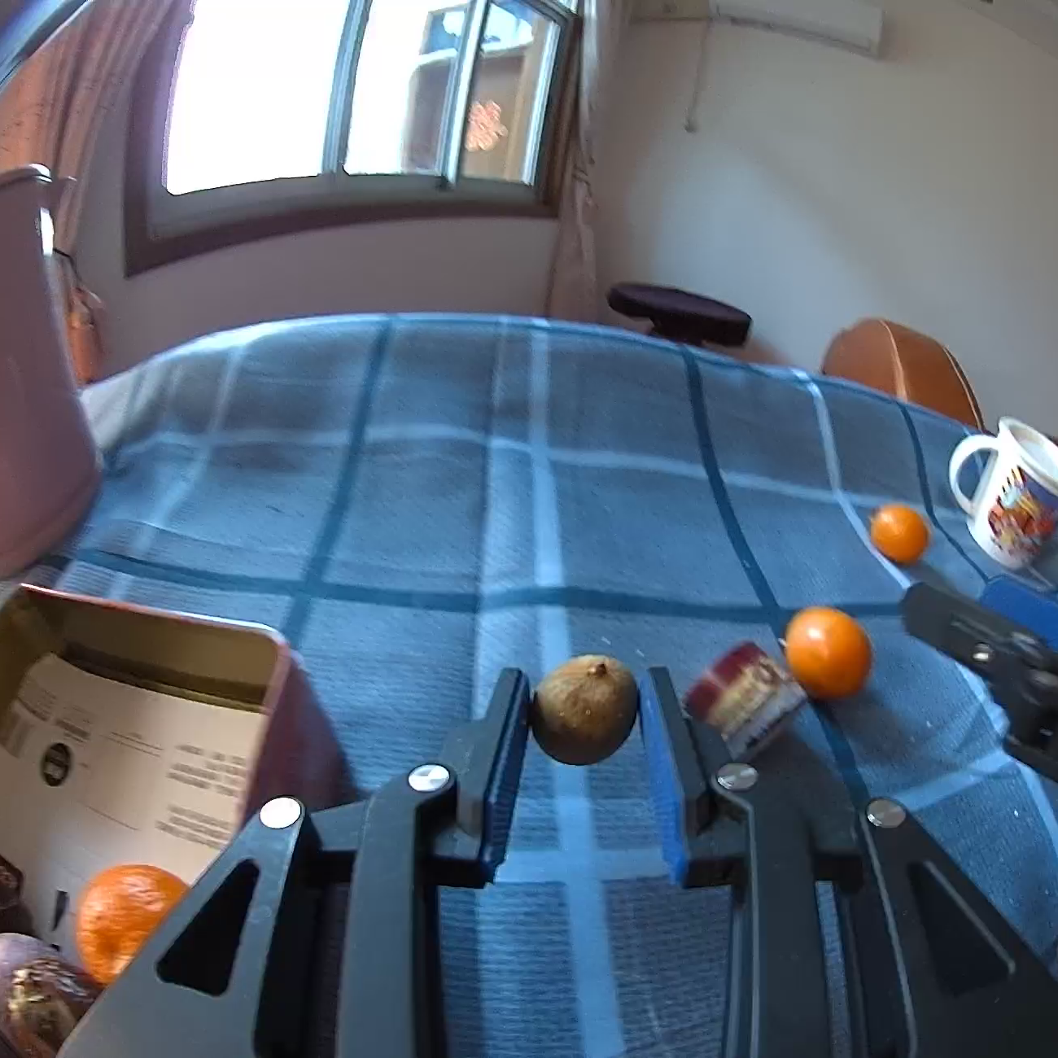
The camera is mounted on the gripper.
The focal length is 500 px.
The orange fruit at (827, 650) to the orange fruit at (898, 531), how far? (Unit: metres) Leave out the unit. 0.144
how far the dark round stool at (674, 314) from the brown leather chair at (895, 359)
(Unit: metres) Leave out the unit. 0.922
